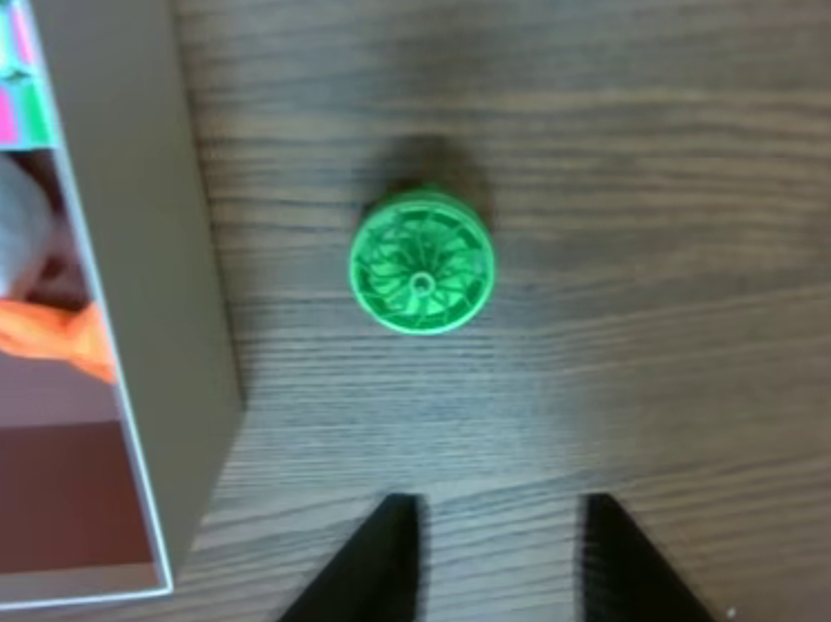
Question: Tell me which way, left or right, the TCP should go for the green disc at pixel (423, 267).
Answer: left

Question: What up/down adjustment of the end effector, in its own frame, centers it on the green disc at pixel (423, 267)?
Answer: down by 1.2 inches

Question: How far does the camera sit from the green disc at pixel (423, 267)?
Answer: 9.7 inches

